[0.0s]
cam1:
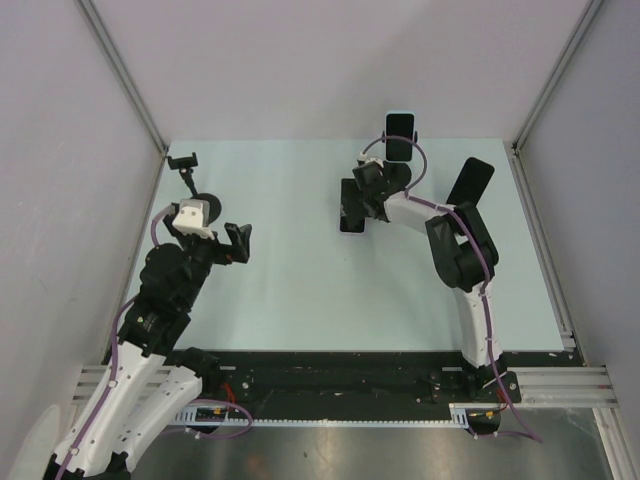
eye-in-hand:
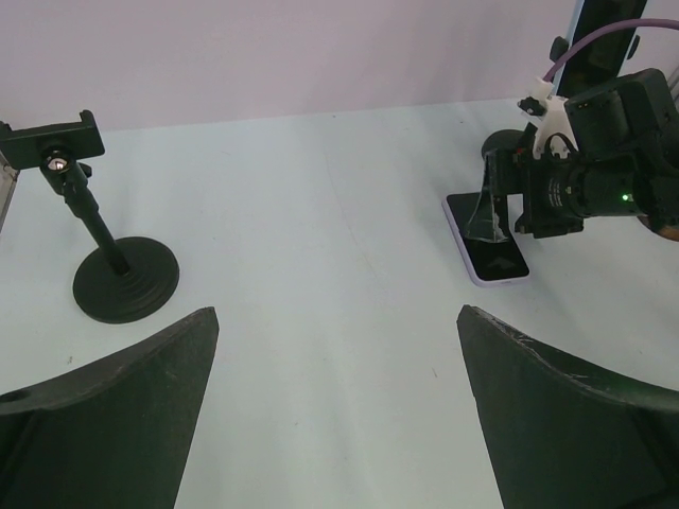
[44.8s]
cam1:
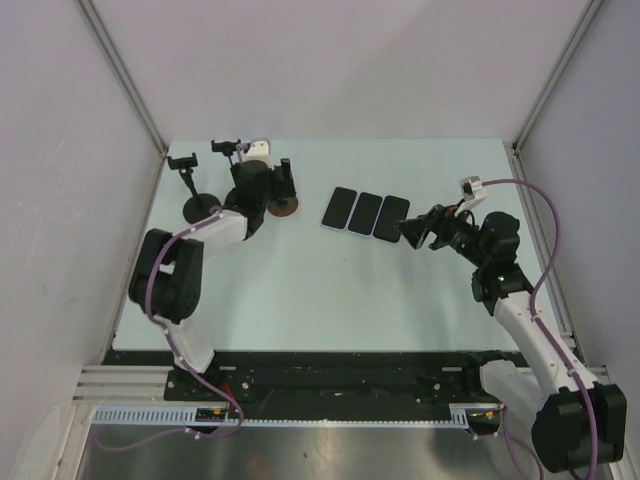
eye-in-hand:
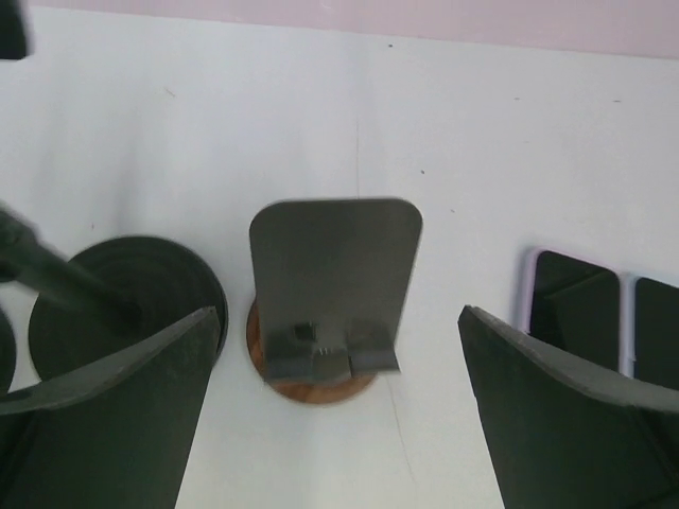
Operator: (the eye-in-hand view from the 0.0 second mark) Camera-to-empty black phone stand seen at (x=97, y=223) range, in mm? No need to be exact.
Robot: approximately 398 millimetres
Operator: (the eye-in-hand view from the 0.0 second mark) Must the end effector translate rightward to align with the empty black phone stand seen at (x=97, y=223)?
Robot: no
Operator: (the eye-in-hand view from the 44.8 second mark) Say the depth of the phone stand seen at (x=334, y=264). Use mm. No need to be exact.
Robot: approximately 172 millimetres
